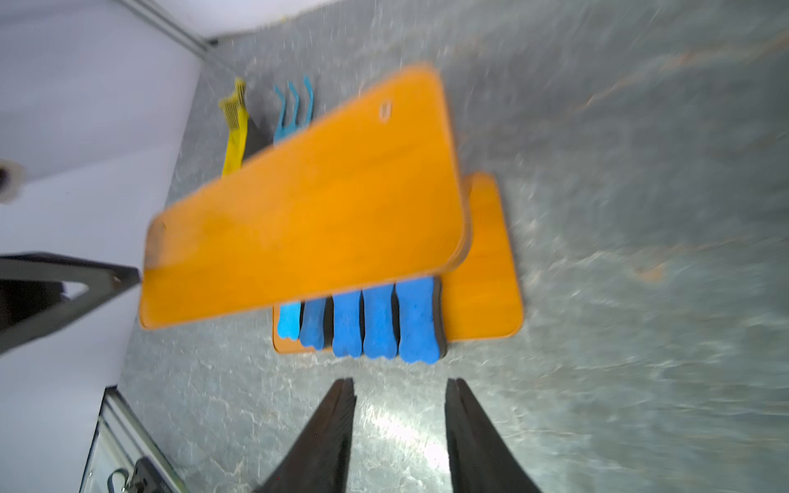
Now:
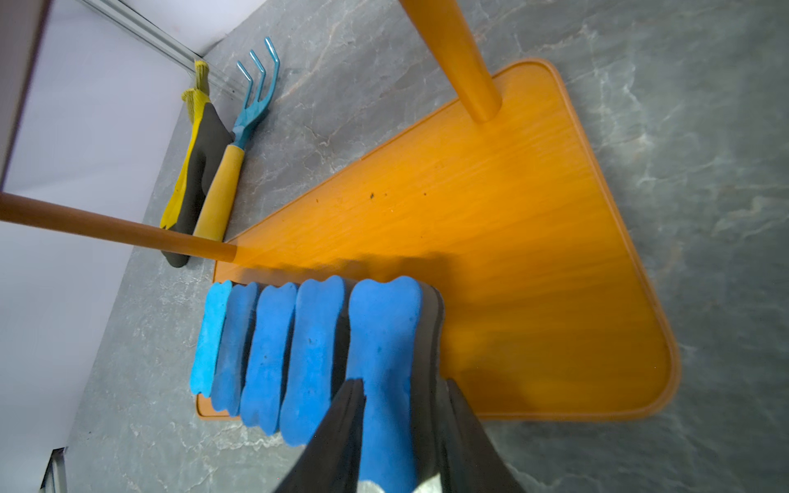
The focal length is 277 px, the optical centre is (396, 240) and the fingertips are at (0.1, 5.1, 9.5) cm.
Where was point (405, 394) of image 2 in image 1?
[431, 324]
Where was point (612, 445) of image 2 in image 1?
[503, 347]
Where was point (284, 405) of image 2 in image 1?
[365, 340]
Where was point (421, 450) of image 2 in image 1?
[440, 346]
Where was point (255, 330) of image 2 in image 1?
[334, 307]
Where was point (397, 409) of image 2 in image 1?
[428, 330]
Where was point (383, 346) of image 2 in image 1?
[417, 304]
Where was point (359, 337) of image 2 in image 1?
[405, 303]
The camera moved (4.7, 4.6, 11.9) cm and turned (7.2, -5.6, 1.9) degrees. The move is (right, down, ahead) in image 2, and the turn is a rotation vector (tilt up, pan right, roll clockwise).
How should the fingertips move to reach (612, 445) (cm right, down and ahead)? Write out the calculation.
Match in image 1: (503, 347)
Lens distortion: small
Corrected for the turn = (503, 347) rotated by (-7.2, 5.6, -1.9) degrees = (548, 391)
Shift in x = 548 − 612 = -64 px
Pixels from centre = 548 − 396 = 152 px
Depth = (focal length × move right − pixels from centre × move ahead) ÷ shift = (277 × 4.7 − 152 × 11.9) ÷ (-64) = (1301.9 − 1808.8) ÷ (-64) = -506.9 ÷ (-64) = 7.9 cm
Right of the camera ≈ 6.1 cm
Down from the camera ≈ 5.6 cm
Offset = (right, down, depth) − fingertips = (6.1, 5.6, 7.9) − (0.1, 5.1, 9.5) = (6.0, 0.5, -1.6) cm
Between the fingers? no
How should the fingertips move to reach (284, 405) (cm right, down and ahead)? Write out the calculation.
Match in image 1: (365, 340)
Lens distortion: small
Corrected for the turn = (365, 340) rotated by (-7.2, 5.6, -1.9) degrees = (395, 381)
Shift in x = 395 − 284 = 111 px
Pixels from centre = 395 − 396 = -1 px
Depth = (focal length × move right − pixels from centre × move ahead) ÷ shift = (277 × 4.7 − (-1) × 11.9) ÷ 111 = (1301.9 − (-11.9)) ÷ 111 = 1313.8 ÷ 111 = 11.8 cm
Right of the camera ≈ -4.8 cm
Down from the camera ≈ 6.6 cm
Offset = (right, down, depth) − fingertips = (-4.8, 6.6, 11.8) − (0.1, 5.1, 9.5) = (-4.9, 1.5, 2.3) cm
Between the fingers? no
